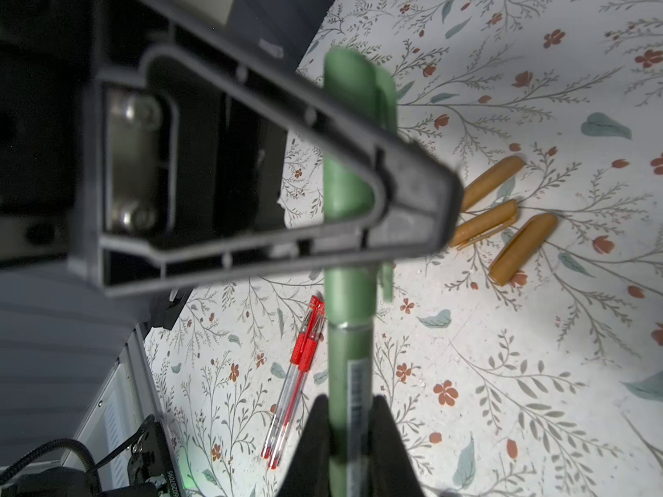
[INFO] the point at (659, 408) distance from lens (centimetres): 14.2
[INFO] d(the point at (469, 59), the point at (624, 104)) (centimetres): 14.1
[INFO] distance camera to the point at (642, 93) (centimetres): 18.4
